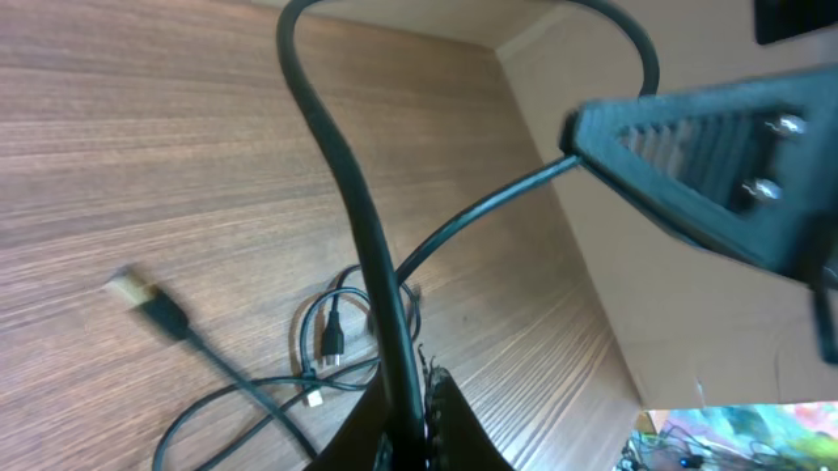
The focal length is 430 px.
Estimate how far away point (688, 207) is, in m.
0.14
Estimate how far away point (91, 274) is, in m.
0.31
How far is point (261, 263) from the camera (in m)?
0.40
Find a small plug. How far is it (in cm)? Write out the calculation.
Location: (333, 332)
Edge pixels: (332, 308), (332, 365)
Apparent size = 365 − 308 = 57 px
True size ≈ 5.6 cm
Depth = focal length × true size ÷ apparent size = 430 × 5.6 ÷ 57 = 42.2 cm
